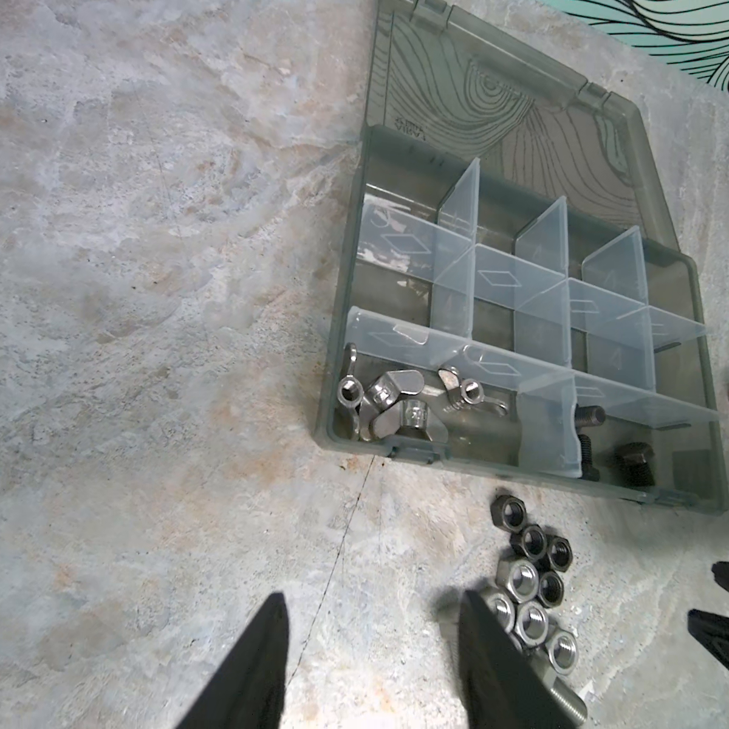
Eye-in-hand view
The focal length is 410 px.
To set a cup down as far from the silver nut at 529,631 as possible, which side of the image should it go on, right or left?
Left.
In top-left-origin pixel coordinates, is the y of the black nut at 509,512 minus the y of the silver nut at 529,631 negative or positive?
Negative.
